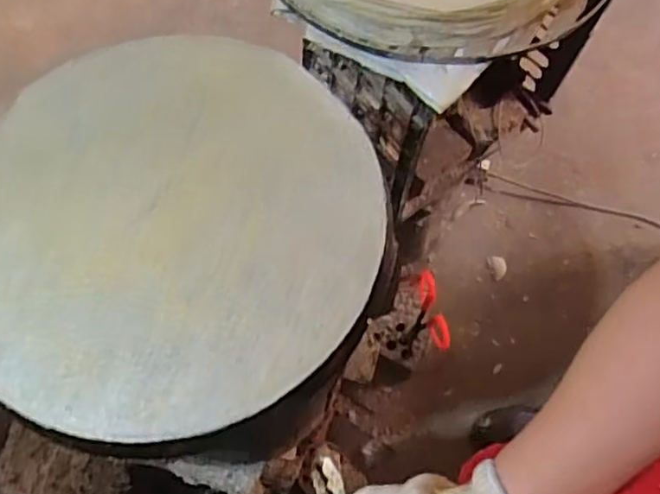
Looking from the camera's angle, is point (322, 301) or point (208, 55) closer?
point (322, 301)

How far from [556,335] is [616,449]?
3.552ft

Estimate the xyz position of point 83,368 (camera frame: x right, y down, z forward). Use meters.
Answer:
(-0.192, 0.094, 0.511)

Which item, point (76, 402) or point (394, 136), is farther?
point (394, 136)

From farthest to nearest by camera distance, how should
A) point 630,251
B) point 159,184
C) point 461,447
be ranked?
point 630,251 > point 461,447 > point 159,184

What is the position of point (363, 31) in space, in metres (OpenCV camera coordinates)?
(0.036, -0.234, 0.705)

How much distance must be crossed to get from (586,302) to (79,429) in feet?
4.011

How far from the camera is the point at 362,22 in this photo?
0.695m

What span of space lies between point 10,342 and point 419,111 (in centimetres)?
54.9

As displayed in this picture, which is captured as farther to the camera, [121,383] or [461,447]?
[461,447]

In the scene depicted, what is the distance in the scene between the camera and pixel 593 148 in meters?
1.689

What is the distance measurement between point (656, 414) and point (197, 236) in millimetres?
362

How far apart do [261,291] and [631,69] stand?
1675mm

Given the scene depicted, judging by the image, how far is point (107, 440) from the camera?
1.631 feet

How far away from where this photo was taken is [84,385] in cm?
50.5

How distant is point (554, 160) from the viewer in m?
1.667

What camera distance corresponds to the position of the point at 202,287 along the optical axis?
539 millimetres

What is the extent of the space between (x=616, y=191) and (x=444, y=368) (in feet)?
2.106

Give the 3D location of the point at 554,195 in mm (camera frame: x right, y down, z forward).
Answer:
(543, -126, 1614)

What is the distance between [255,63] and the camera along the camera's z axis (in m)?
0.636

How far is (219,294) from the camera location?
0.537 metres

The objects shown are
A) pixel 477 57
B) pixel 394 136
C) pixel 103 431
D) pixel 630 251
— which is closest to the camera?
pixel 103 431

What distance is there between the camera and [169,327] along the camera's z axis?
1.723 ft
